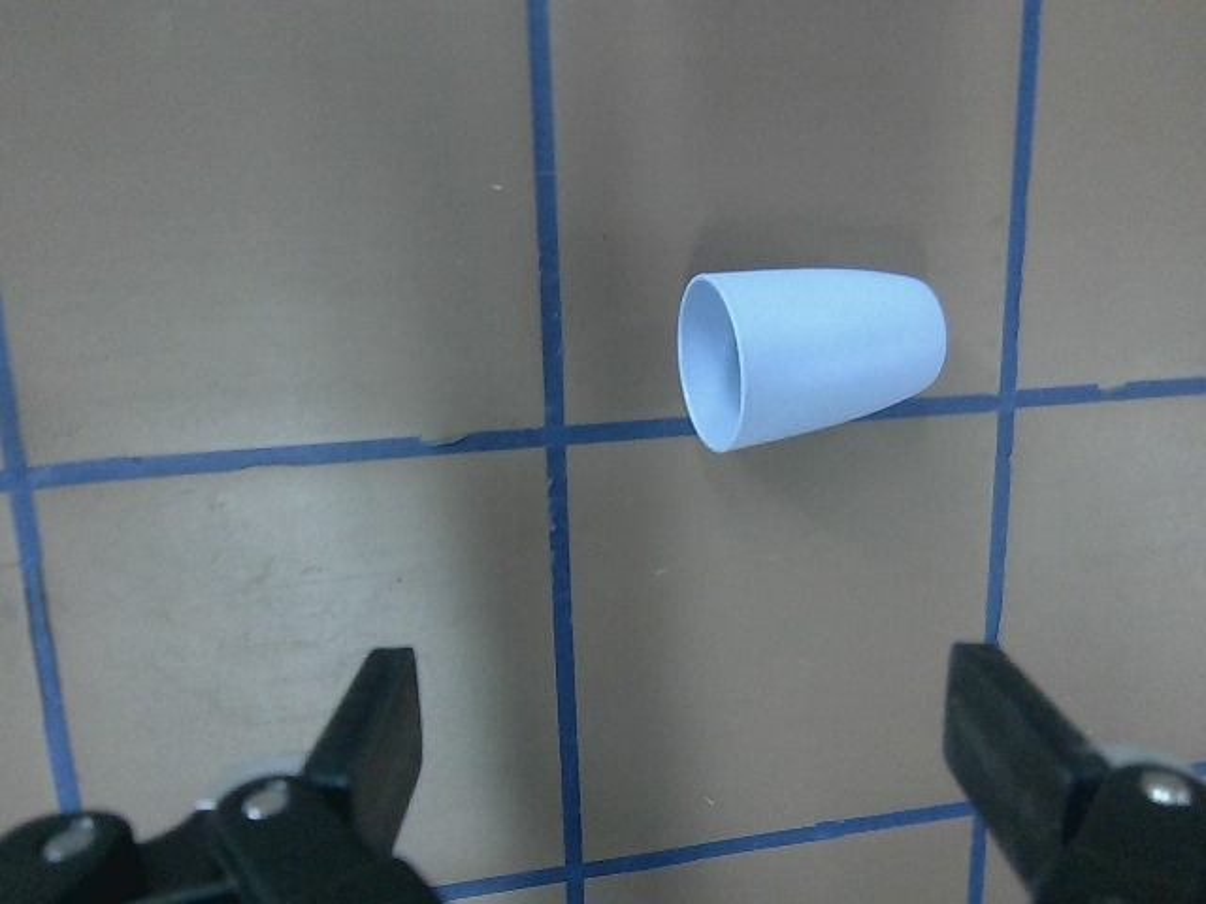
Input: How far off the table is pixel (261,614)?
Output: approx. 0.0 inches
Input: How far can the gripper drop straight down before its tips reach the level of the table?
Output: approx. 10.8 inches
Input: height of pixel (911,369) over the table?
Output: approx. 2.2 inches
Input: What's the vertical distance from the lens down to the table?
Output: approx. 16.4 inches
